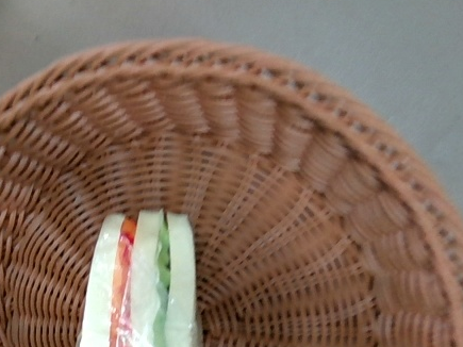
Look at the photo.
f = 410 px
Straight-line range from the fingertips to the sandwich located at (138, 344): 0.5 inches.
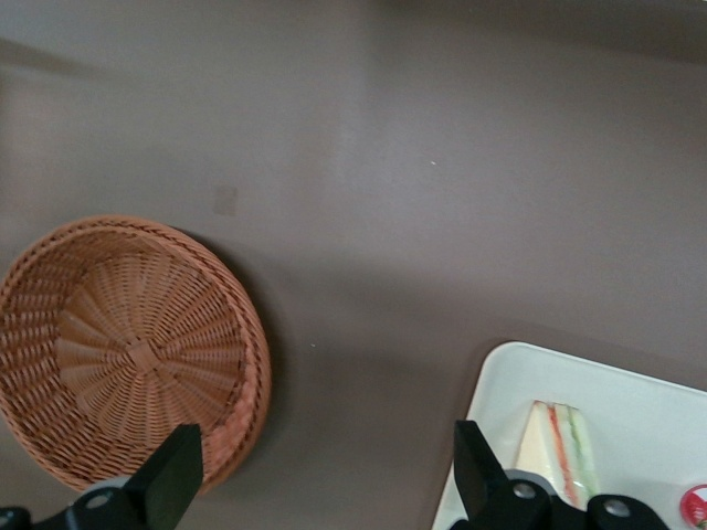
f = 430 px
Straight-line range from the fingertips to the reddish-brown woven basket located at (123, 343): 15.2 inches.
